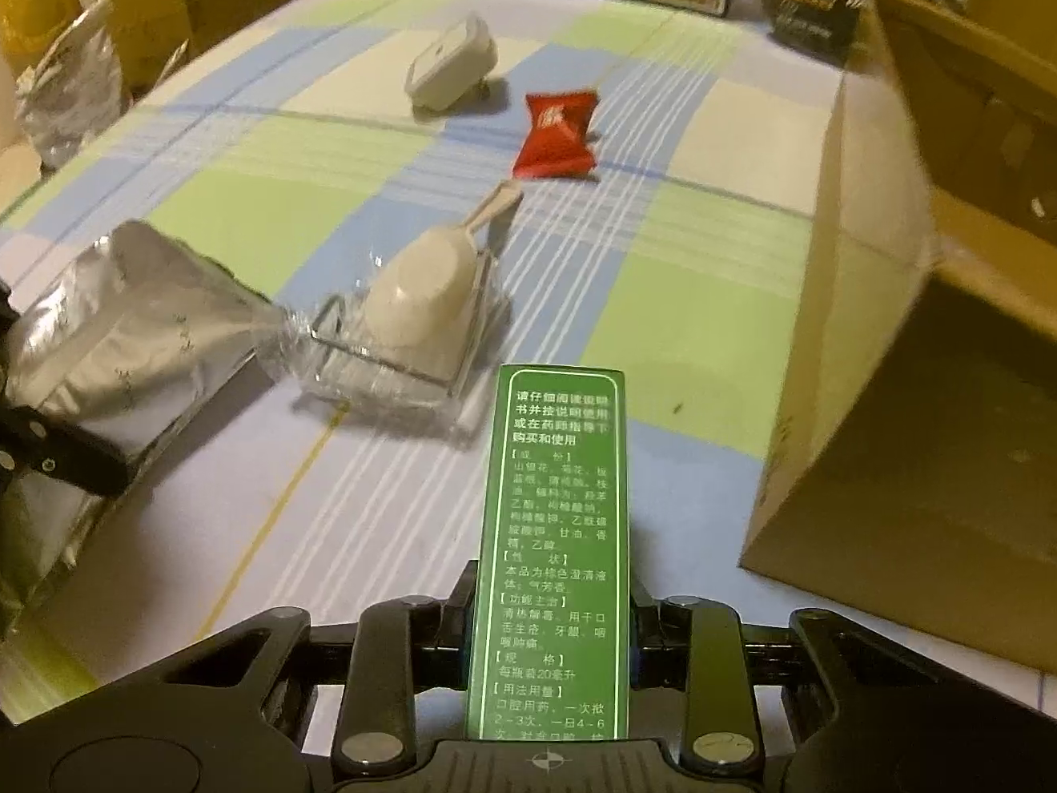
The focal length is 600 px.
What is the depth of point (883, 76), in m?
0.149
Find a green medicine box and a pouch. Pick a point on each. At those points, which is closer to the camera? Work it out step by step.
Green medicine box: at (557, 503), depth ≈ 11.2 cm
Pouch: at (125, 343), depth ≈ 17.4 cm
Comparison: 11.2 < 17.4
Answer: green medicine box
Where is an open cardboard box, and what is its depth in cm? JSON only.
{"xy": [990, 439], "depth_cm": 10.0}
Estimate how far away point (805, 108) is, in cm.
38.7
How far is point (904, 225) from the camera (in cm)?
10.4
